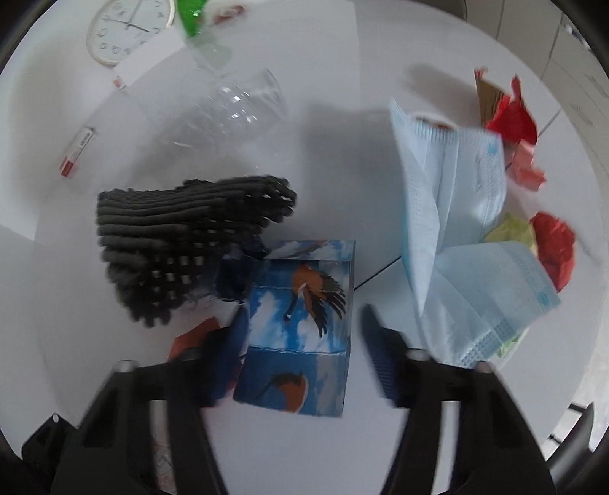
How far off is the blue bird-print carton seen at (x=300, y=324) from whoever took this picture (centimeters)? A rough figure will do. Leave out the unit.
11

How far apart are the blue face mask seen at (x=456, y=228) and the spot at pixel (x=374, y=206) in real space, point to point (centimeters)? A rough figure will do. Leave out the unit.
6

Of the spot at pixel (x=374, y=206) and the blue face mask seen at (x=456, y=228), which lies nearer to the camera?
blue face mask seen at (x=456, y=228)

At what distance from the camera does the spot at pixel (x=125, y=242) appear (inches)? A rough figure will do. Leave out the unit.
3

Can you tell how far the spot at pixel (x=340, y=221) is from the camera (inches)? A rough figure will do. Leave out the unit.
6

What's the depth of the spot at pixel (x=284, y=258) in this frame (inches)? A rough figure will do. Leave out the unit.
5

